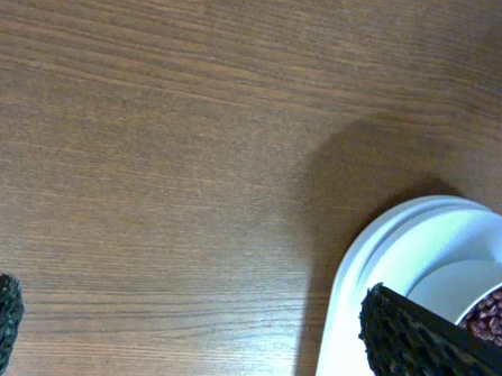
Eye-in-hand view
**Question:** Estimate the distance from the fingertips to the bowl seen at 467,286. A rough figure will do.
**Answer:** roughly 19 cm

